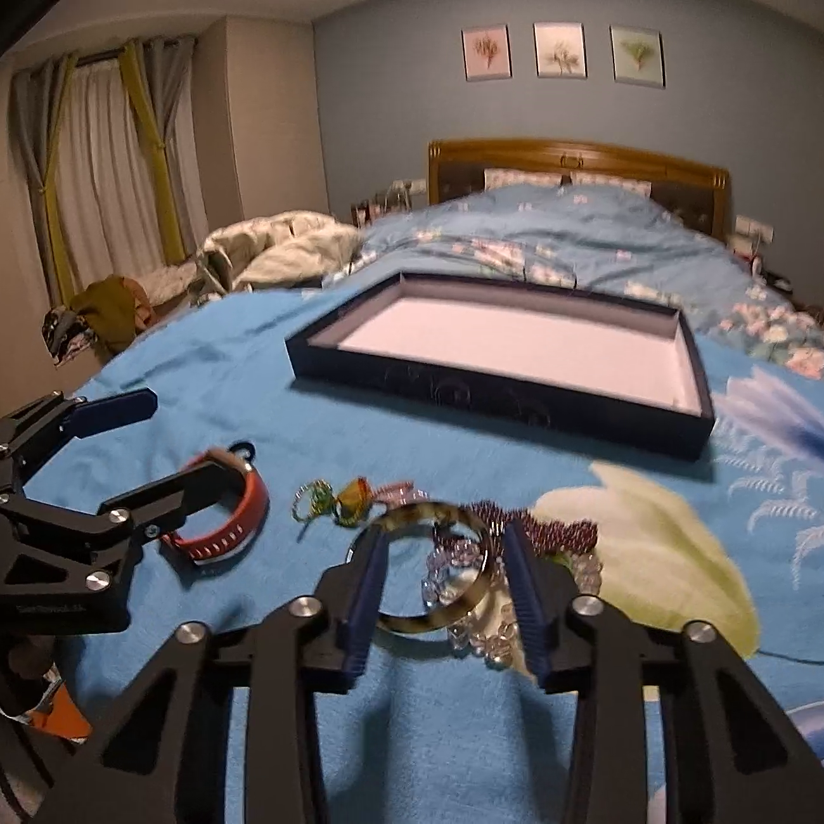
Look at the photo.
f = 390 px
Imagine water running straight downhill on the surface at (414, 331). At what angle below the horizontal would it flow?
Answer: 1 deg
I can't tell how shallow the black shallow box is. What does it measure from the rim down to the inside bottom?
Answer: 2.8cm
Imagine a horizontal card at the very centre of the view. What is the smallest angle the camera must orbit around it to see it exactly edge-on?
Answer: 35 deg
